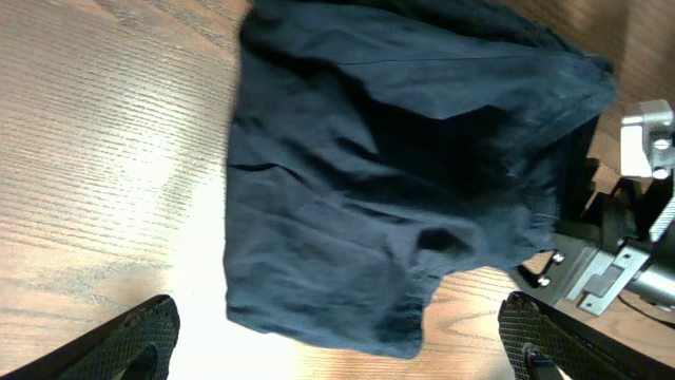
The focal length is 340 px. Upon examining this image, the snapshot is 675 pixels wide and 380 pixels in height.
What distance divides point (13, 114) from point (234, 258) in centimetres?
17.9

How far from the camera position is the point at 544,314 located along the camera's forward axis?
0.261 ft

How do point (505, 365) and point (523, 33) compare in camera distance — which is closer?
point (523, 33)

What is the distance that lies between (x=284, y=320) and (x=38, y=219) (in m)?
0.215

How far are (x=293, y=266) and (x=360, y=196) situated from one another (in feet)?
0.310

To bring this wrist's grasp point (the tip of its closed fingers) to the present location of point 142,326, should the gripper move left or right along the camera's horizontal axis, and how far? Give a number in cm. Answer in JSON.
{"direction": "left", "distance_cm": 4.4}

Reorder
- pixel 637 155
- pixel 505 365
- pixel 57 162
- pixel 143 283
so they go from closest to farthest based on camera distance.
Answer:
pixel 637 155
pixel 57 162
pixel 143 283
pixel 505 365

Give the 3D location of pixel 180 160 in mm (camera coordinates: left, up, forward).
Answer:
(119, 22, 255)

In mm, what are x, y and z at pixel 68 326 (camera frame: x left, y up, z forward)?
(245, -122, 305)

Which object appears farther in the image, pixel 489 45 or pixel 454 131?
pixel 454 131

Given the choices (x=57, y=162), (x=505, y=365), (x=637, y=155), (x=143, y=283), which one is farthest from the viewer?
(x=505, y=365)

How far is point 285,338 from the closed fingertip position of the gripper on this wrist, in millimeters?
316

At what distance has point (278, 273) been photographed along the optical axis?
0.311 metres

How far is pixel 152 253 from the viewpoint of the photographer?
28.8cm

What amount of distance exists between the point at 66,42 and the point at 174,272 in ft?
0.623

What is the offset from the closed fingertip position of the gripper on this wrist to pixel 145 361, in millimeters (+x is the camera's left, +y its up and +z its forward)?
(46, -8, -13)

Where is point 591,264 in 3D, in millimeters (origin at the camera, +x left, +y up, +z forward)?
(-151, -45, 205)

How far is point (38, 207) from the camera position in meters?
0.248

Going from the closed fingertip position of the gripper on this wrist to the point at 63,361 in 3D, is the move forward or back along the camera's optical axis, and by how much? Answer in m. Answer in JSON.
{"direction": "back", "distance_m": 0.037}

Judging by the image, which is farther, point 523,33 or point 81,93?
point 523,33

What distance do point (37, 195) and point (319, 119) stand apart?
210 mm

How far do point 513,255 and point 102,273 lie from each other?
1.069 feet

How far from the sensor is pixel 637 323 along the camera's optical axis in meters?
0.548

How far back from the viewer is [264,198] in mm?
278

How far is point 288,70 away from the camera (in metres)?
0.238

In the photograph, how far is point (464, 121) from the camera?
27.4cm

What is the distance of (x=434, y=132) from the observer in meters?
0.277
